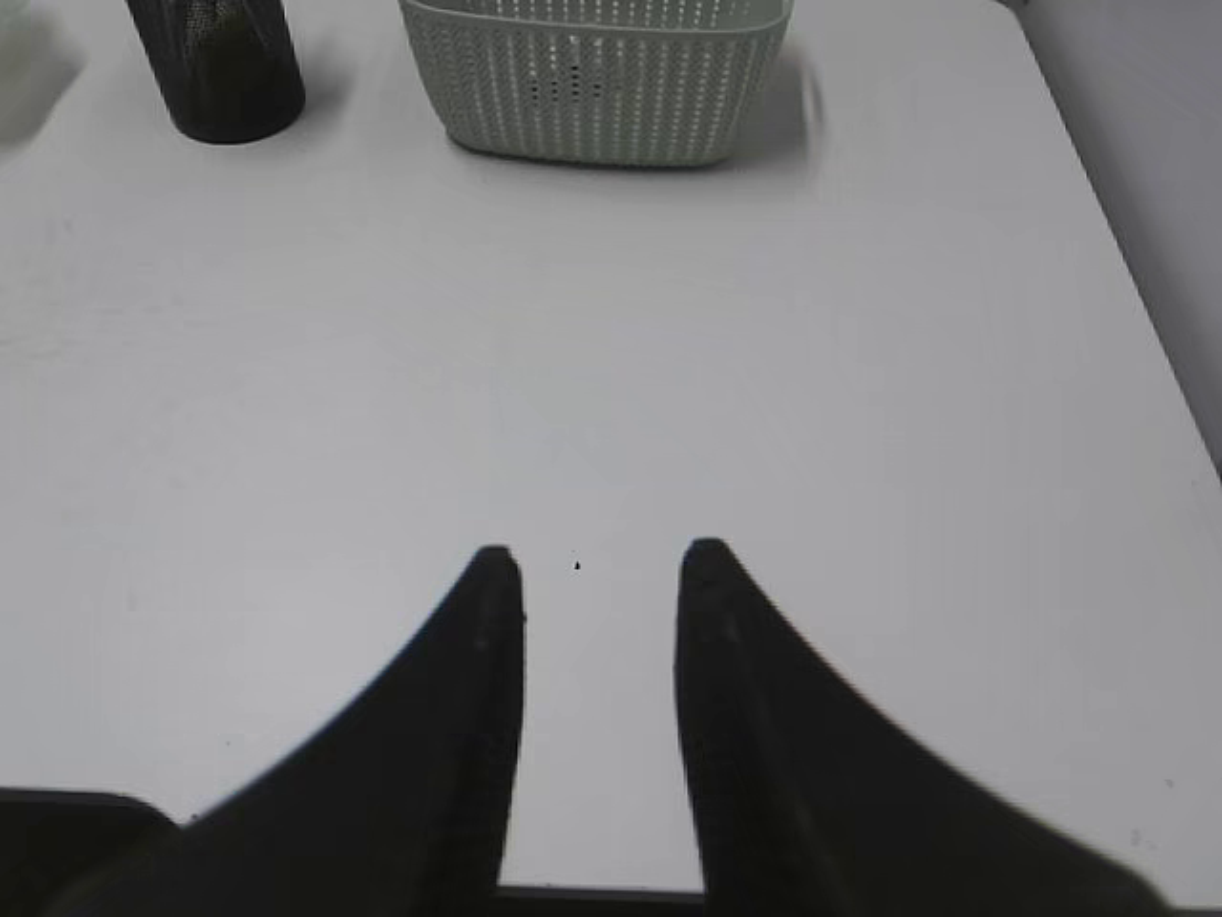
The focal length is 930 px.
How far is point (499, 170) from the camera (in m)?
0.51
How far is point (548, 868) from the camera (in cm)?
30.1
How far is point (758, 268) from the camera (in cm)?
46.7
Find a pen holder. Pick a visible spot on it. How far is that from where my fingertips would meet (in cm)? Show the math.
Where the fingertips would meet: at (606, 619), depth ≈ 12.1 cm
Pen holder: at (220, 77), depth ≈ 49.0 cm
Forward = object depth − fingertip depth = 49.0 − 12.1 = 36.9 cm
Right of the fingertips ≈ -20.3 cm
Down from the fingertips ≈ -20.5 cm
Straight-line distance = √(forward² + right² + down²) = √(36.9² + (-20.3)² + (-20.5)²) = 46.8 cm
